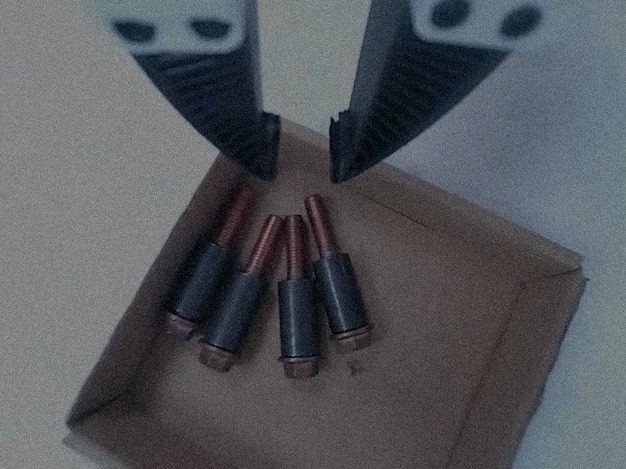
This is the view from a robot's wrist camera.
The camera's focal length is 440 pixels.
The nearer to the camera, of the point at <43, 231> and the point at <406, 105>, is the point at <406, 105>.
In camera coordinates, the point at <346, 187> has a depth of 21.3 cm.
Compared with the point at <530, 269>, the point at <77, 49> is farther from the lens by 3.2 cm.
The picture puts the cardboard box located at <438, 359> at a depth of 19.9 cm.
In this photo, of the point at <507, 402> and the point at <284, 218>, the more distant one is the point at <284, 218>.
